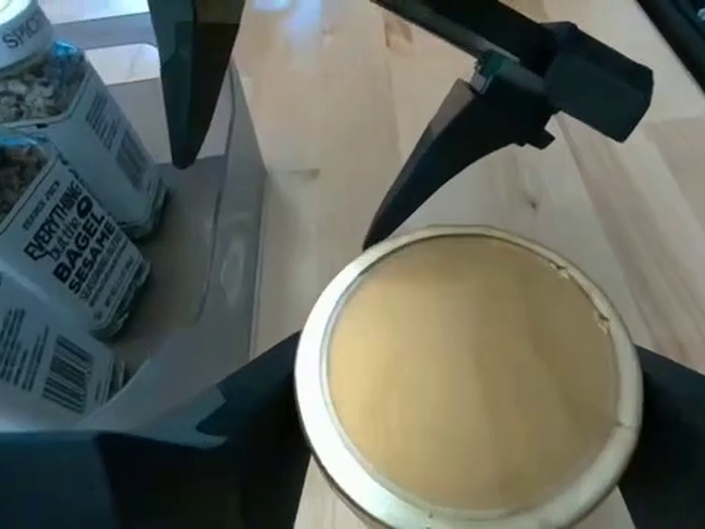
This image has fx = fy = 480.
Question: Find the distance between point (519, 105) and point (500, 296). In mm, please.
Answer: 82

Question: Find the distance between point (545, 143) and point (221, 121). In mm, please.
Answer: 182

Question: Find the distance between point (516, 307) and point (461, 115). In mm, please.
Answer: 84

Question: Find the depth of point (500, 296). In mm, please.
Answer: 83

Question: Quick one: depth of point (221, 121) in mm?
Answer: 265

Question: Point (516, 307) is how far from the camera in mm?
Answer: 82

Question: Out of point (248, 403) and point (461, 115), which is closer in?
Answer: point (248, 403)

